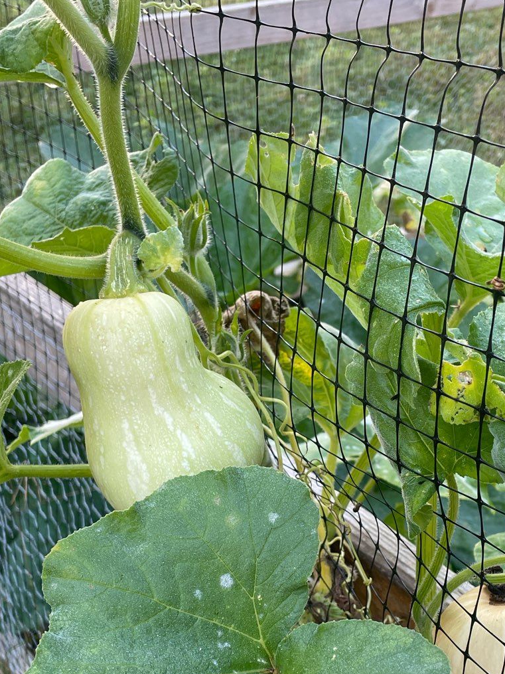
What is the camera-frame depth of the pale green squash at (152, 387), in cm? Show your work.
Edge pixels: (80, 302), (144, 497)
Real span across the view: about 13.9 cm
Span in pixels = sqrt((144 - 80)^2 + (497 - 302)^2) = 205 px
Focal length: about 1050 px
Depth = focal length * real span / span in pixels = 1050 * 13.9 / 205 = 71.2 cm
